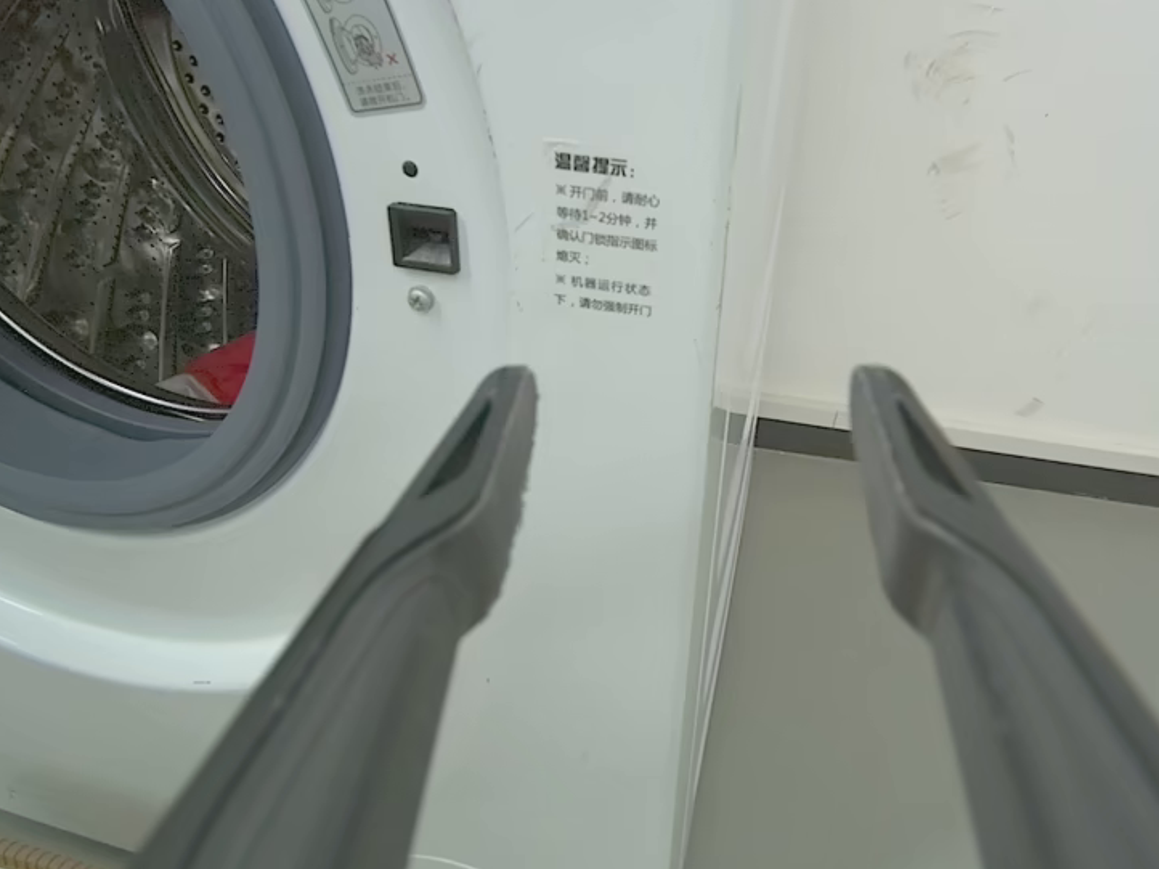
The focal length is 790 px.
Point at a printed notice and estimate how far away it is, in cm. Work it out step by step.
Position in the image: (602, 243)
Edge pixels: (602, 155), (602, 317)
Span in pixels = 317 - 155 = 162 px
Physical span ≈ 4.7 cm
Depth = focal length · physical span / span in pixels = 790 · 4.7 / 162 = 22.9 cm
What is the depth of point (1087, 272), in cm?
78.8
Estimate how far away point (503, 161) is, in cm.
21.5
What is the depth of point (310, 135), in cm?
24.8
